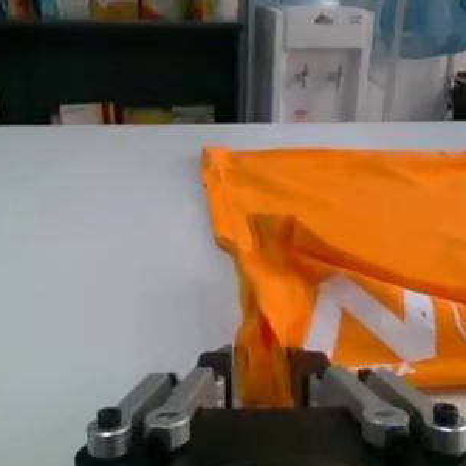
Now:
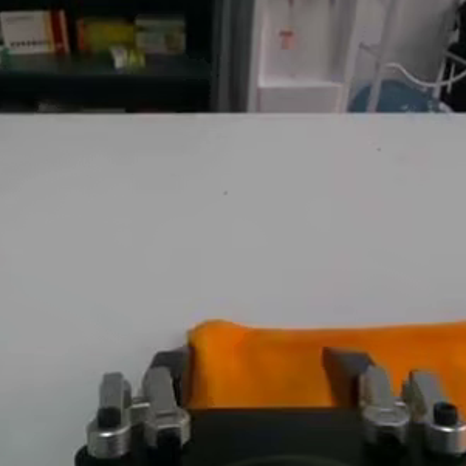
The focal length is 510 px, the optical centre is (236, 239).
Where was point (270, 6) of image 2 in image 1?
[285, 90]
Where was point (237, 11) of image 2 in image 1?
[258, 97]
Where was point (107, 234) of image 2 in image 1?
[186, 170]
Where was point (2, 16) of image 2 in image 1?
[62, 108]
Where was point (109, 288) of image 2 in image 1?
[191, 188]
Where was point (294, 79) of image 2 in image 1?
hidden
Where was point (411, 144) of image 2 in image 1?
[386, 134]
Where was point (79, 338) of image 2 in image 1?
[177, 204]
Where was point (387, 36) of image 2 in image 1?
[387, 112]
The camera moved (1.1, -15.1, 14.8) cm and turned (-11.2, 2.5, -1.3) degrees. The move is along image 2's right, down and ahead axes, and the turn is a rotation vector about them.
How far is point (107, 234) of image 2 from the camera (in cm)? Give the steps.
Match in image 1: (186, 170)
Lens distortion: small
Without the rotation = (186, 170) rotated by (11.2, -2.5, 1.3) degrees = (163, 62)
Disparity in y = 62 - 234 = -172 px
Pixels from centre = 62 - 239 = -177 px
Depth = (focal length × move down - pixels from centre × move ahead) / disparity = (510 × (-15.1) - (-177) × 14.8) / (-172) = (-7701 - (-2619.6)) / (-172) = -5081.4 / (-172) = 29.5 cm
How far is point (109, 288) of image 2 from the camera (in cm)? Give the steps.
Match in image 1: (191, 188)
Lens distortion: small
Without the rotation = (191, 188) rotated by (11.2, -2.5, 1.3) degrees = (169, 82)
Disparity in y = 82 - 288 = -206 px
Pixels from centre = 82 - 239 = -157 px
Depth = (focal length × move down - pixels from centre × move ahead) / disparity = (510 × (-15.1) - (-157) × 14.8) / (-206) = (-7701 - (-2323.6)) / (-206) = -5377.4 / (-206) = 26.1 cm
